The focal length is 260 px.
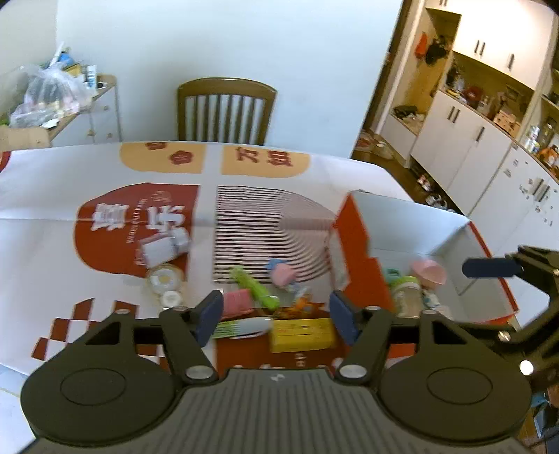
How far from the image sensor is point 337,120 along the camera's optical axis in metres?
1.283

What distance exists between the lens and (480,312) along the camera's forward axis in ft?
1.129

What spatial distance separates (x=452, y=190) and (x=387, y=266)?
6.826ft

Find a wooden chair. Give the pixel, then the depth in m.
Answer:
[225,110], 1.143 m

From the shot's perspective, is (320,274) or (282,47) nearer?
(320,274)

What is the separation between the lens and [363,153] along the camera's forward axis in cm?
262.1

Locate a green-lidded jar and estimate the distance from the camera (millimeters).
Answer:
[405,293], 339 millimeters

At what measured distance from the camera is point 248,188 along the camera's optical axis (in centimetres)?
50.5

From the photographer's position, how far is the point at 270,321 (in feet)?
1.009

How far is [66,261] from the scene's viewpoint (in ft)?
0.990

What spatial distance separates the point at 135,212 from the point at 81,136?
0.632 m

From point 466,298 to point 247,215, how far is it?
0.436 m

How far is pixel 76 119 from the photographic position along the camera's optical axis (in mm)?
626

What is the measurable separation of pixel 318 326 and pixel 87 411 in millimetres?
285

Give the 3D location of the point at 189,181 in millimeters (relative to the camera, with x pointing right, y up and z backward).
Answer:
(-173, 101, -490)

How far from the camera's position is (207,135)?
3.934 ft

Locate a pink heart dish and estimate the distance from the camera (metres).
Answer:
(429,271), 0.399 metres

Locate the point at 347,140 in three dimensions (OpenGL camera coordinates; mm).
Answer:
(402, 526, -1385)

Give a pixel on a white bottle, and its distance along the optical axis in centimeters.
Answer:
(164, 246), 32.8 centimeters

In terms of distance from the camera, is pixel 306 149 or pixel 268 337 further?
pixel 306 149

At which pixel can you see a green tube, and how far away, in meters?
(255, 288), 0.337 meters

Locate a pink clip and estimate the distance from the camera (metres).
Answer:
(237,303), 0.313 metres
